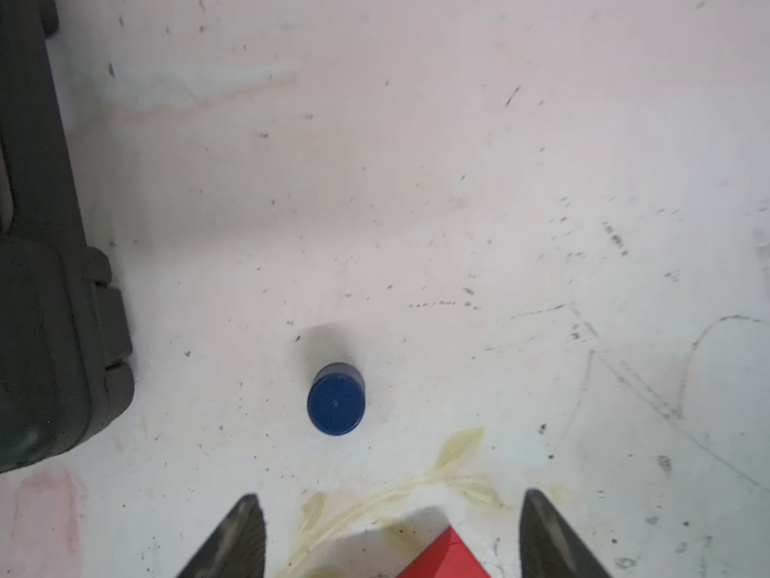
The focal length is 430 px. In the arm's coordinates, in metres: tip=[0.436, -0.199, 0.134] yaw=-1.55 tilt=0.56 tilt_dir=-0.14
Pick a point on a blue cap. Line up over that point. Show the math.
Blue cap: at (337, 399)
Going straight down, the gripper lands at: (369, 407)
Gap right in the picture ~ -0.015 m
Gap up in the picture ~ 0.008 m
Picture right, in the arm's axes = (cos(yaw), sin(yaw)) = (cos(-1.55), sin(-1.55)) = (0.021, -1.000)
Picture up, in the arm's axes = (-sin(yaw), cos(yaw)) = (1.000, 0.021)
Move = gap right * picture right + gap up * picture up = -0.015 * (0.021, -1.000) + 0.008 * (1.000, 0.021) = (0.008, 0.015) m
Target = tip + move = (0.436, -0.199) + (0.008, 0.015) = (0.444, -0.184) m
Length of the move = sqrt(0.008**2 + 0.015**2) = 0.017 m
Lined up before moving (within 0.02 m)? 0.017 < 0.02, so yes
